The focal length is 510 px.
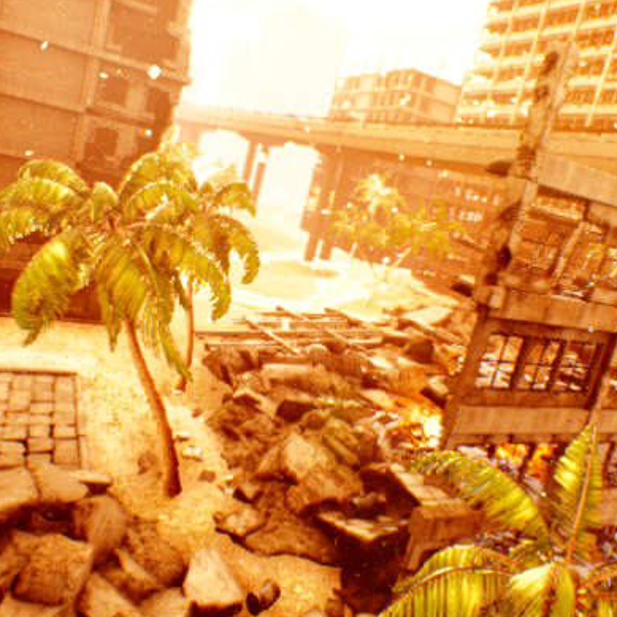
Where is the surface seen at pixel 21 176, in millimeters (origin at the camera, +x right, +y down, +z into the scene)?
(-9710, -4465, 16228)

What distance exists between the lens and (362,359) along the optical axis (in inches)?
1216

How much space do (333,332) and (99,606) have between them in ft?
91.7

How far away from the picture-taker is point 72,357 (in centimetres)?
2597

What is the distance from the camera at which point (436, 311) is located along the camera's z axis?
137 ft

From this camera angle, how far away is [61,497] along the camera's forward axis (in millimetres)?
14754

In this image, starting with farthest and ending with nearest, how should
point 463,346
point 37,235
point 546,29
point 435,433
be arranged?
1. point 546,29
2. point 37,235
3. point 463,346
4. point 435,433

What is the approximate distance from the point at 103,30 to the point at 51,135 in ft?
21.0

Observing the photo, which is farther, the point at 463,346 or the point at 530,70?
the point at 530,70

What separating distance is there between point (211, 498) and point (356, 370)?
47.4 feet

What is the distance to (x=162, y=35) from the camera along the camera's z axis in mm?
31981

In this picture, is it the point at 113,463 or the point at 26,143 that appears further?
the point at 26,143

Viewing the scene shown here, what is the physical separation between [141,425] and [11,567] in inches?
396

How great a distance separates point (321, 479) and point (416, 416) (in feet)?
31.2

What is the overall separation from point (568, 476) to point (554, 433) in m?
6.71

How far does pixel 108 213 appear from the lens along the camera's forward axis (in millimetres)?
15467

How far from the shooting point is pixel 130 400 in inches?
907

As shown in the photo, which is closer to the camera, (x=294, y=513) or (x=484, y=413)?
(x=484, y=413)

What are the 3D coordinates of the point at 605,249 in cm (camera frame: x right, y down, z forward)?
(1524, -319, 2682)

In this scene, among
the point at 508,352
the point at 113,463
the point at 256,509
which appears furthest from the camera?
the point at 508,352

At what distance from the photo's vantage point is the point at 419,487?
1480cm

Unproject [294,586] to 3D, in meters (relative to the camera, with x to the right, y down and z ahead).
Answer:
(-0.47, 7.83, 15.73)

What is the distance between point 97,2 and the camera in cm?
2490
